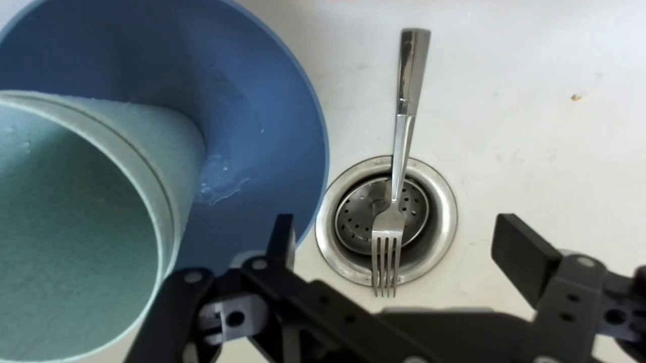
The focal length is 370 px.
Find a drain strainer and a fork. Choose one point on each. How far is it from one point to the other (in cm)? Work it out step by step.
Drain strainer: pixel (364, 203), depth ≈ 30.3 cm
Fork: pixel (389, 225), depth ≈ 31.0 cm
Difference in the image plane ≈ 2.8 cm
Depth difference = 31.0 − 30.3 = 0.7 cm
Straight-line distance = √(difference in the image plane² + depth difference²) = √(2.8² + 0.7²) = 2.9 cm
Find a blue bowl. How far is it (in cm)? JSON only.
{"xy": [184, 56], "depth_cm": 24.4}
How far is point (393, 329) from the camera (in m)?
0.08
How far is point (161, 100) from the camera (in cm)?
25.6
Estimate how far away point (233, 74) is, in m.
0.25
